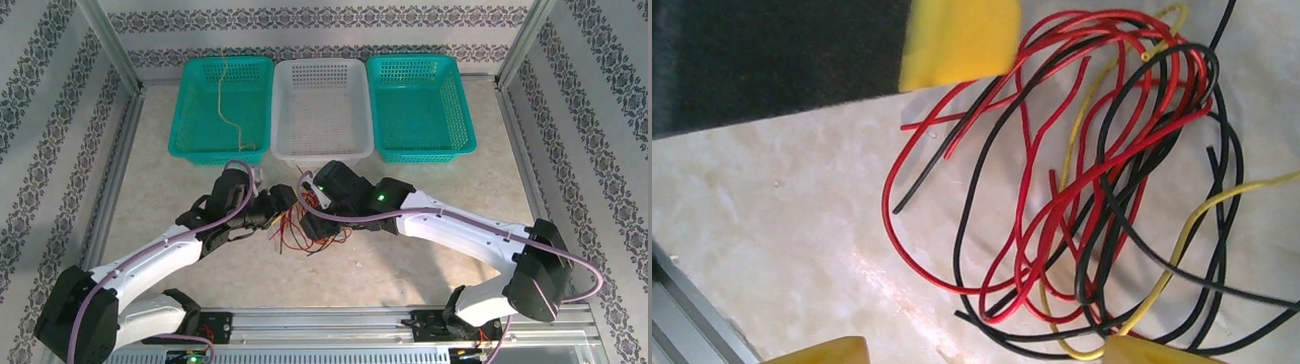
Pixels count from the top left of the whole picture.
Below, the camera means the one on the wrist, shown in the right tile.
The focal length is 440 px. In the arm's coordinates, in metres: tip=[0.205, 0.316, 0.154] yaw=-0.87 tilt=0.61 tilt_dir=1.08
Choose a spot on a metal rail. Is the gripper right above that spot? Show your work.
Metal rail: at (670, 323)
Spot straight below the gripper: (1050, 290)
Gap right in the image ≈ -0.252 m
Gap up in the image ≈ -0.027 m
Image right, in the arm's axes = (cos(yaw), sin(yaw)) = (cos(-0.87), sin(-0.87)) = (0.645, -0.764)
Image up, in the arm's axes = (-sin(yaw), cos(yaw)) = (0.764, 0.645)
Move = gap right × image right + gap up × image up = -0.252 × (0.645, -0.764) + (-0.027) × (0.764, 0.645) = (-0.183, 0.175) m
Goal = tip + move = (0.205, 0.316) + (-0.183, 0.175) = (0.022, 0.491) m
Distance to move = √((-0.183)² + 0.175²) = 0.253 m
Lined up (within 0.02 m)? 0.253 ≥ 0.02, so no
